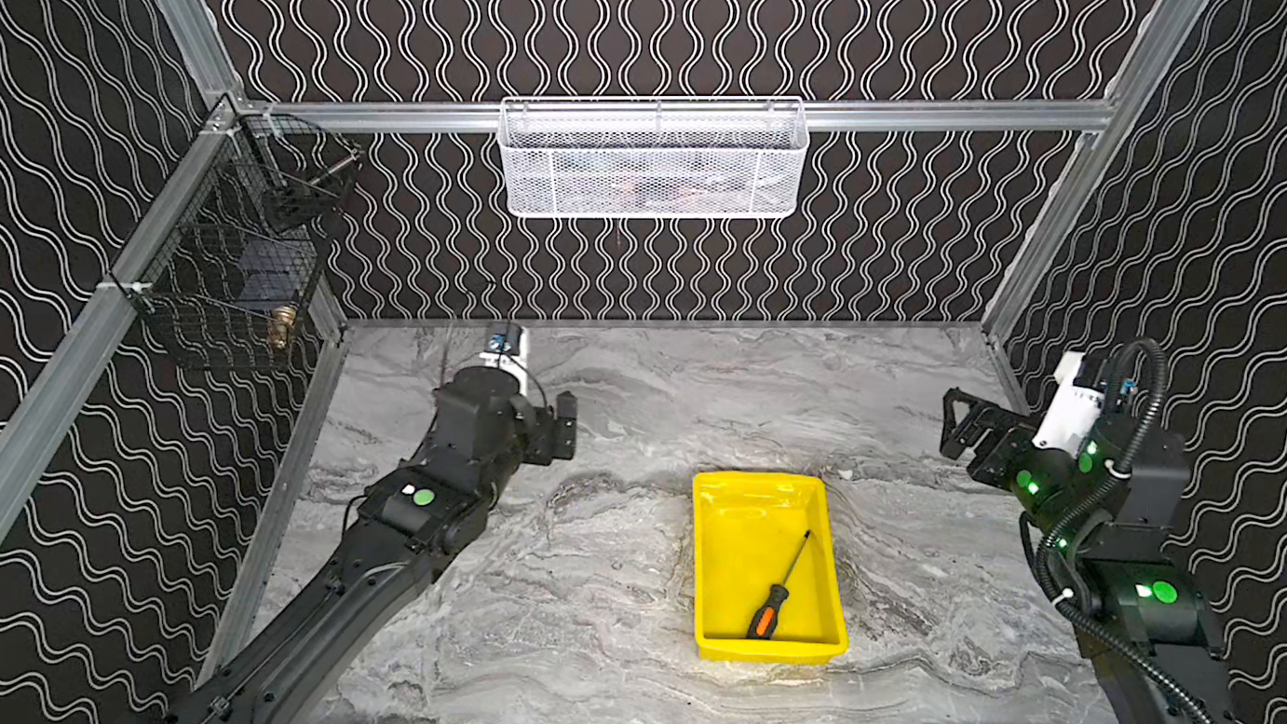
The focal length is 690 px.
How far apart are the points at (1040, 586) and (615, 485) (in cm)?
59.6
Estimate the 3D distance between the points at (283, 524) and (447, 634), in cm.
31.6
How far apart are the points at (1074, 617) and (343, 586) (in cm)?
52.1
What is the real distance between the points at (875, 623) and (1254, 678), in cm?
37.8
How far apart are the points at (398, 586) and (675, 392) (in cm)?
69.4
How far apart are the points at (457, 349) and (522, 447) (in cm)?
56.3
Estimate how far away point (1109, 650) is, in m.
0.486
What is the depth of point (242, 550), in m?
0.997
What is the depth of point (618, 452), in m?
1.063
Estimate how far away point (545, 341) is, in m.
1.209
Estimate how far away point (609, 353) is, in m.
1.209
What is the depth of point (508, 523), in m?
0.989
